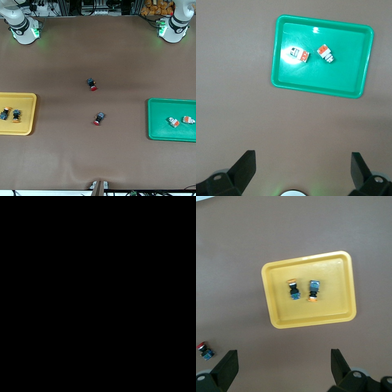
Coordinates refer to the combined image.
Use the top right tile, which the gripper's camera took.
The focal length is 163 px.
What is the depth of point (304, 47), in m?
0.591
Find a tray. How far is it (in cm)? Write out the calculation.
Location: (346, 65)
Edge pixels: (273, 50), (368, 63)
Size in the image = √((368 - 273)² + (63 - 50)²) = 96 px
True size ≈ 33.7 cm
Distance from the camera = focal length × true size / size in the image = 163 × 33.7 / 96 = 57.2 cm
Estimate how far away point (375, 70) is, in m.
0.593
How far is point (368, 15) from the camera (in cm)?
56.1
